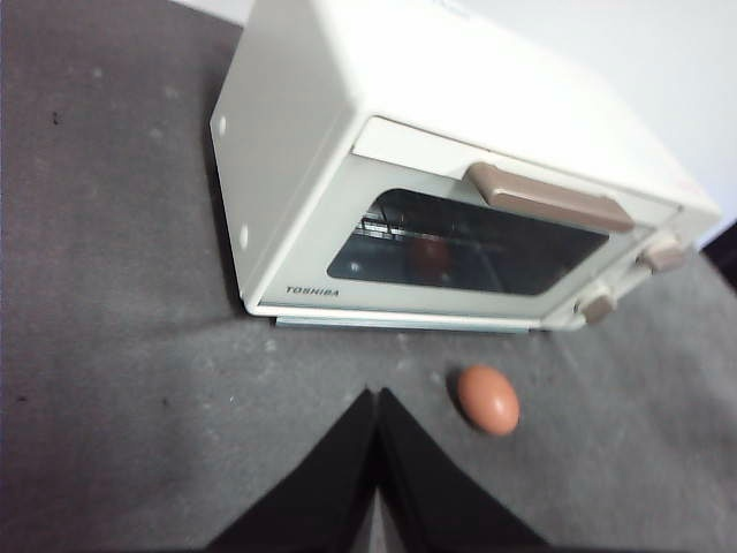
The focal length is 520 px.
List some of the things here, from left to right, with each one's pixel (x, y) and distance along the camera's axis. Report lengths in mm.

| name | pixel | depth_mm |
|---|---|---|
| white toaster oven | [420, 164] | 285 |
| brown egg | [486, 395] | 420 |

